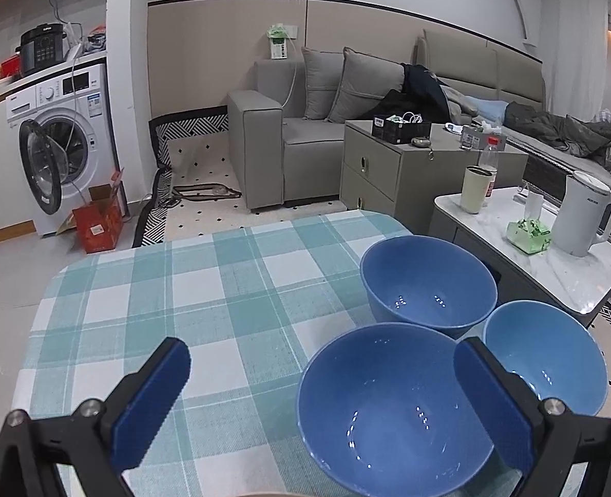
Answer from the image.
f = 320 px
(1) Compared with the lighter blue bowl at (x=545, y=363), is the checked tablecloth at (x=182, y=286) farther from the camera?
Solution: yep
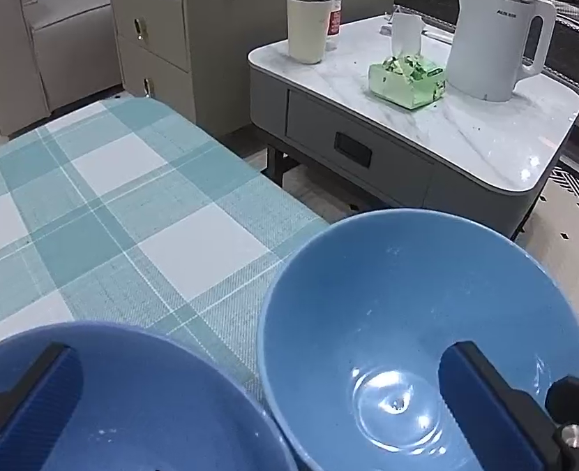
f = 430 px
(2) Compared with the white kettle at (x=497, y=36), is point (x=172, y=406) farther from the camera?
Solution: nope
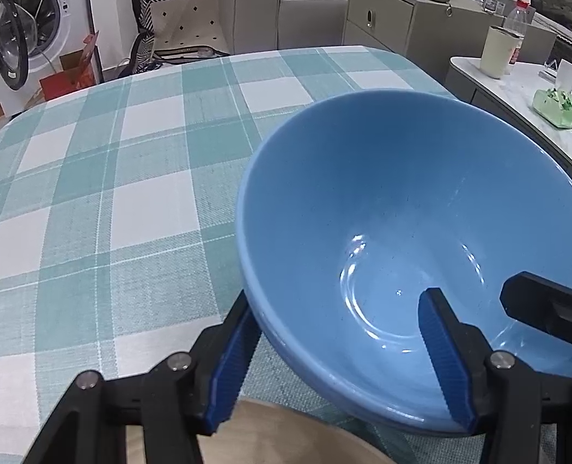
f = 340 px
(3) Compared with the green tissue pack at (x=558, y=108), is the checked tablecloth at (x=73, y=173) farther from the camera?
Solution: nope
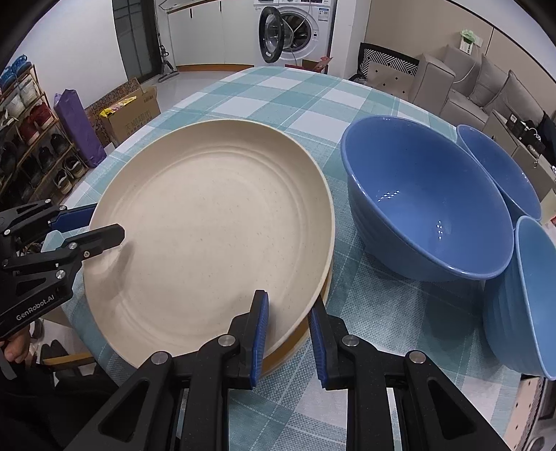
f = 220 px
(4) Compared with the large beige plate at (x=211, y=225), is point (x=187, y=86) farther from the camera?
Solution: yep
